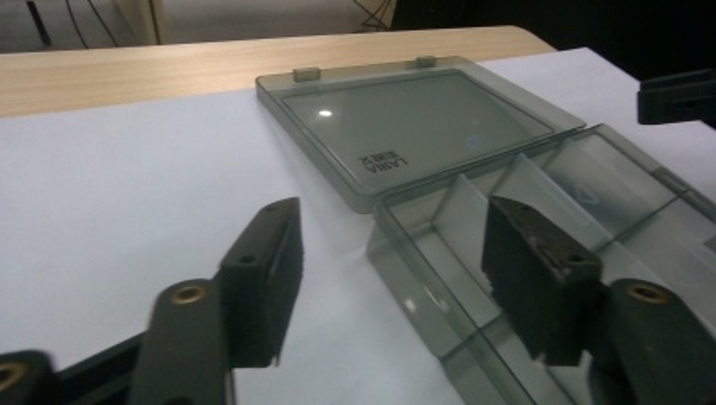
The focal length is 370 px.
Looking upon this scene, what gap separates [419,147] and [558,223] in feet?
0.318

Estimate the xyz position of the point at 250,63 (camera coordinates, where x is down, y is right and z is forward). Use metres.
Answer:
(-0.120, -0.093, 0.315)

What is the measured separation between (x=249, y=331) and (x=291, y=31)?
1.897m

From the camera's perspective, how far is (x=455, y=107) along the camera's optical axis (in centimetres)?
29.0

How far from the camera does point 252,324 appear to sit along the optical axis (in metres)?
0.073

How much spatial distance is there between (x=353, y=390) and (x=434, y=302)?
48 mm

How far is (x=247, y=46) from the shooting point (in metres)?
0.330

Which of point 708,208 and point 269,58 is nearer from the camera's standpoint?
point 708,208

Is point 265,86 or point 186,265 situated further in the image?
point 265,86

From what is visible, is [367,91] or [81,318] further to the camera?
[367,91]

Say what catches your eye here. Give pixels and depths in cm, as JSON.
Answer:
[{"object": "flat lid", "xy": [412, 127], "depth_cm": 25.8}]

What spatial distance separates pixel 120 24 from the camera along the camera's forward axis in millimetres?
1268

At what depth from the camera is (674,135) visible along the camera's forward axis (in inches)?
13.97

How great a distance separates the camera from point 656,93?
243mm

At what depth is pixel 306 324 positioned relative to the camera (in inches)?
6.18

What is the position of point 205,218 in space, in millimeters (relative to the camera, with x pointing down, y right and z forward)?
(8, -75, 179)

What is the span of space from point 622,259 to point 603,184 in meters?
0.059

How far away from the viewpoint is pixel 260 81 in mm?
245
